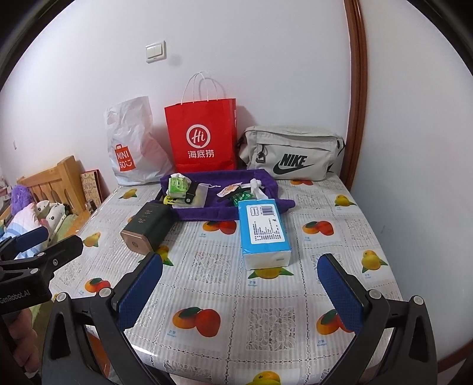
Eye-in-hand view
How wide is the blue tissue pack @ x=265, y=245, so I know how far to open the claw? 8.7 cm
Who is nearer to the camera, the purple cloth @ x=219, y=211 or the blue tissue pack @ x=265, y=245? the blue tissue pack
